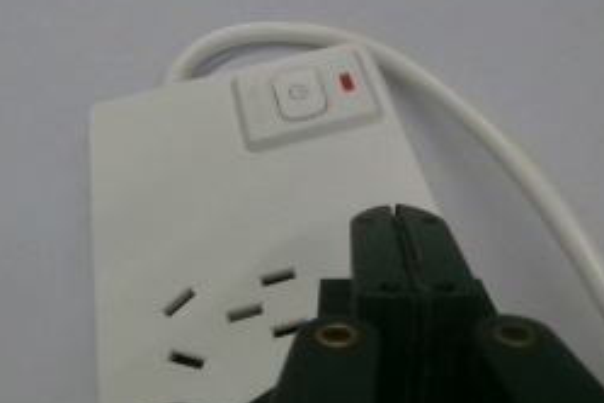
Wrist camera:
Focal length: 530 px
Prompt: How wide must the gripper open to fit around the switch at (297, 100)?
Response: 12 millimetres

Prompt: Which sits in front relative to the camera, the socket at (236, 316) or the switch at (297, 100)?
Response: the socket

